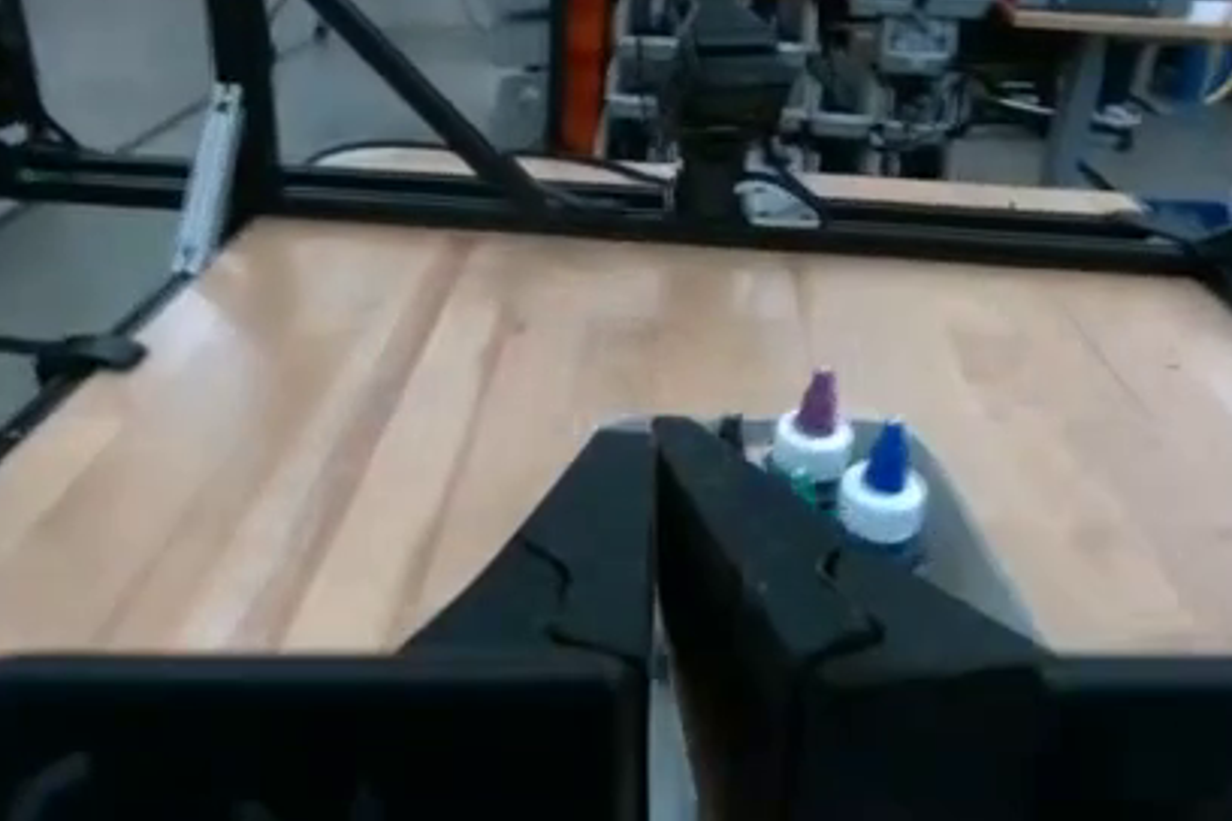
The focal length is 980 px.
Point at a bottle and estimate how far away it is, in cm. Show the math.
Pixel: (883, 490)
Opposite edges: (842, 487), (929, 496)
Apparent size = √((929 − 842)² + (496 − 487)²) = 87 px
Actual size ≈ 2.9 cm
Distance = focal length × actual size ÷ apparent size = 980 × 2.9 ÷ 87 = 32.7 cm
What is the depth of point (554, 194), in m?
0.768
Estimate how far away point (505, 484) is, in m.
0.484
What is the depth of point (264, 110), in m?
0.746
